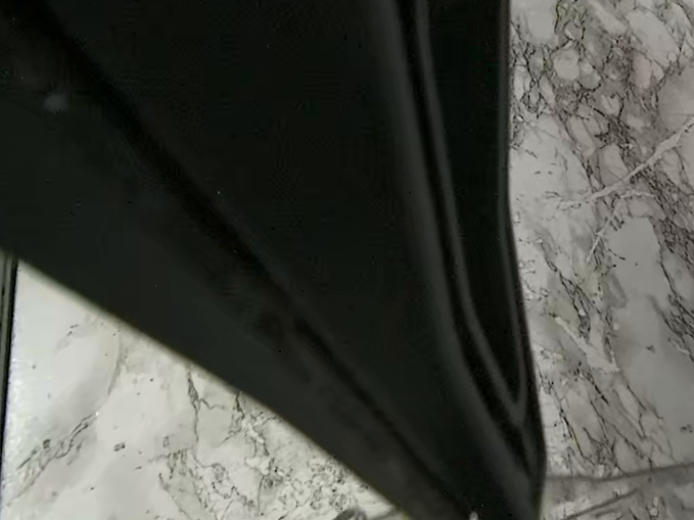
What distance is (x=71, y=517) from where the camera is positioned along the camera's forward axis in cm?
37.3

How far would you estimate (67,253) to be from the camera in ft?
0.19

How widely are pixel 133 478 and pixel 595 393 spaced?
0.25 meters

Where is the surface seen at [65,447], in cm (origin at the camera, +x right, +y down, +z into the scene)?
(-12.9, 8.1, 38.6)

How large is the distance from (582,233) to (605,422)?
0.12 metres

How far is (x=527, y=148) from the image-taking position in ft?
1.55

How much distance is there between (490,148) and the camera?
3.35 inches

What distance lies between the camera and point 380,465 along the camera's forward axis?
0.07m

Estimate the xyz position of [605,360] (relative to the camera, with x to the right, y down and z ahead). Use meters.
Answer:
(0.160, 0.058, 0.411)

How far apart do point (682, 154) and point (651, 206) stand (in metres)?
0.06

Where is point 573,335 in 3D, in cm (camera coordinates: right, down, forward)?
(14.2, 4.4, 41.7)

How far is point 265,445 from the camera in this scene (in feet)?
1.27

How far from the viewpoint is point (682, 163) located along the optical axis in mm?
476

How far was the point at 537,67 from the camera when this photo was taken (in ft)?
1.66

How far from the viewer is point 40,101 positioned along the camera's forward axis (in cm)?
4.9
